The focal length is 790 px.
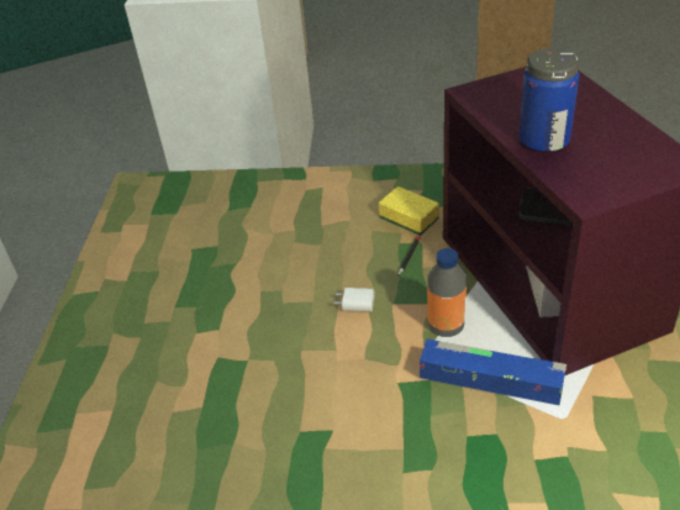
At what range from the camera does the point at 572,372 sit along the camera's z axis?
1.12m

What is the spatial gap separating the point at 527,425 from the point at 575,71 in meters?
0.47

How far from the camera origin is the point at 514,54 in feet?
9.23

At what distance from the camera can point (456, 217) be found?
4.327ft

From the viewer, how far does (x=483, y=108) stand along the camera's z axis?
112.2 cm

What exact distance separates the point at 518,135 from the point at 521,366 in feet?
1.04

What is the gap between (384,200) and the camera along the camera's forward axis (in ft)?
4.58

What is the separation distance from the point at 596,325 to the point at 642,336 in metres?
0.11

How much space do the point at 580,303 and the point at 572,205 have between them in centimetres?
14.9

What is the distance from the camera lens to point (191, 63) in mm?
2191

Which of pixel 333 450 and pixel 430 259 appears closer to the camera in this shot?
pixel 333 450

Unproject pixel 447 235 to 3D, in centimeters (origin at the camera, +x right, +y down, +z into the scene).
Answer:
(18.3, -3.4, 133.6)

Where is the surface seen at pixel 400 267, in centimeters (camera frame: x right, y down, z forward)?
(10.0, 2.0, 130.4)

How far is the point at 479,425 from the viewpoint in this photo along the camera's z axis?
3.497 ft

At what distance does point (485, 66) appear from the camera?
285.0cm

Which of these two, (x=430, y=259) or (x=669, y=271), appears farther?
(x=430, y=259)

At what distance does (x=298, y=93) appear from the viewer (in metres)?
2.78

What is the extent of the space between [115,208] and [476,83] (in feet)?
2.38

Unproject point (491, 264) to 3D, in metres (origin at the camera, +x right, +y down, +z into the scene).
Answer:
(0.247, 0.016, 1.277)

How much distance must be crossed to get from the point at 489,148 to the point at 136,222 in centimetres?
65.5
